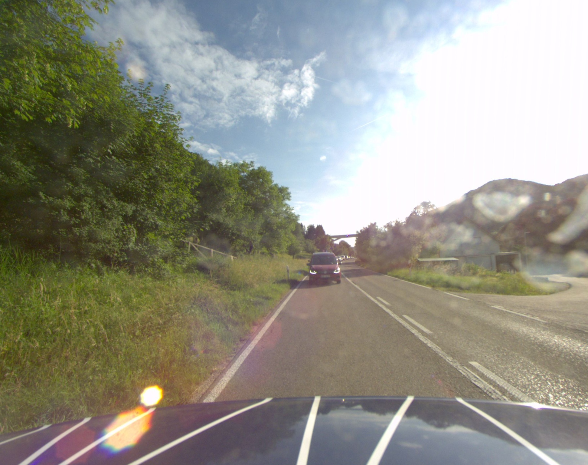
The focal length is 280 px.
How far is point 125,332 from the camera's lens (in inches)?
200

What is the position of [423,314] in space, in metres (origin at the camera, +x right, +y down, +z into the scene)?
(3.45, 2.18, 6.85)

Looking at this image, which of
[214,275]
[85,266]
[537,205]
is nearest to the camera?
[85,266]

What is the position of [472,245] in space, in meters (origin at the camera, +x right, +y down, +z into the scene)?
(27.67, 1.97, 40.17)

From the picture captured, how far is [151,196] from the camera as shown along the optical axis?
396 inches

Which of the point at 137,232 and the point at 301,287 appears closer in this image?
the point at 137,232

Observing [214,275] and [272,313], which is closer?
[272,313]

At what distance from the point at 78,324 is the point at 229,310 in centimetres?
311

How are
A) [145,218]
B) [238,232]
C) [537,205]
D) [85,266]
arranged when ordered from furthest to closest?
[537,205] → [238,232] → [145,218] → [85,266]

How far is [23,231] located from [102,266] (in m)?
2.95

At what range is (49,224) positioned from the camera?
668 cm

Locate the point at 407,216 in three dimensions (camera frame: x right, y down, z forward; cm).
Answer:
(1391, -186, 3271)

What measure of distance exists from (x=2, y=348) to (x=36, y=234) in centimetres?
534

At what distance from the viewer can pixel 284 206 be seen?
34511 millimetres

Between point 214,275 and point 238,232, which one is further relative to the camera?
point 238,232

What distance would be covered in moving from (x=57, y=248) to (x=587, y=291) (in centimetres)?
2271

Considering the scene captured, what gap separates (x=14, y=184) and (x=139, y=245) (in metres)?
3.81

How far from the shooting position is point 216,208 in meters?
20.0

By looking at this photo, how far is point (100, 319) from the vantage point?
508cm

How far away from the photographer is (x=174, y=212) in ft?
38.8

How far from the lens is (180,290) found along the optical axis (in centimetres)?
928

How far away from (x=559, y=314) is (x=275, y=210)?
31963 millimetres

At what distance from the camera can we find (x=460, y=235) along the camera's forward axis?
41.0 metres
